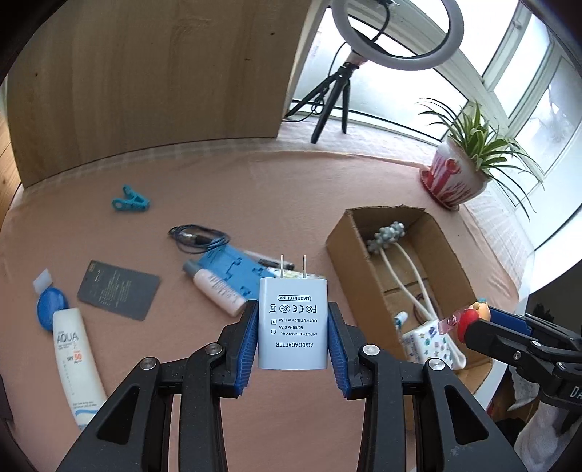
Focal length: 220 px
* **the white adapter breadth:** 3.3 centimeters
* **range to the white adapter:** 10.1 centimeters
